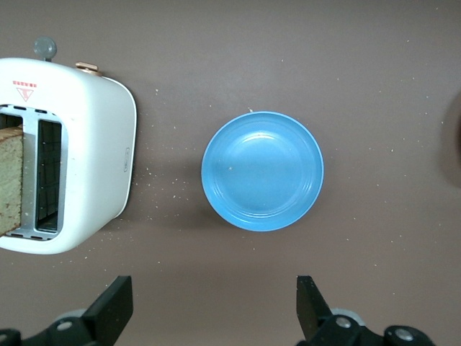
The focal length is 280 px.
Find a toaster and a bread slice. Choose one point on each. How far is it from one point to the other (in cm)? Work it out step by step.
Toaster: pixel (75, 113), depth ≈ 29.6 cm
Bread slice: pixel (10, 135), depth ≈ 28.8 cm
Difference in the image plane ≈ 6.8 cm
Depth difference = 29.6 − 28.8 = 0.8 cm
Straight-line distance = √(difference in the image plane² + depth difference²) = √(6.8² + 0.8²) = 6.8 cm
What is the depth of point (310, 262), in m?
0.516
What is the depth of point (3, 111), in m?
0.297
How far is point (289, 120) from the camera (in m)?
0.437
